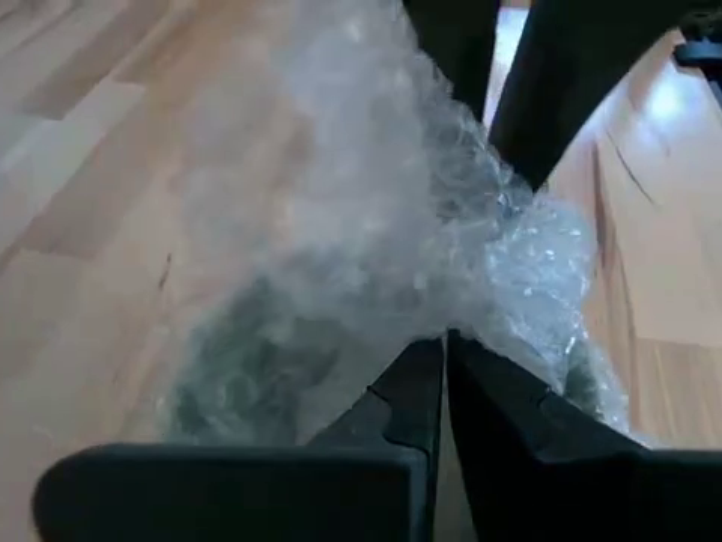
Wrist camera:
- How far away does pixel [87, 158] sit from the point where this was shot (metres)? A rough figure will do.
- approx. 0.30 metres
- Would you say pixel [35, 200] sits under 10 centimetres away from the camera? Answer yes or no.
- no
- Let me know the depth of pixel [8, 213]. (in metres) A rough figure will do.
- approx. 0.27 metres
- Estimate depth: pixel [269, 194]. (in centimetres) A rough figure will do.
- approx. 27 centimetres
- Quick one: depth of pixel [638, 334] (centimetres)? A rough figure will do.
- approx. 21 centimetres
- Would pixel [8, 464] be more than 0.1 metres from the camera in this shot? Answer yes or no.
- yes
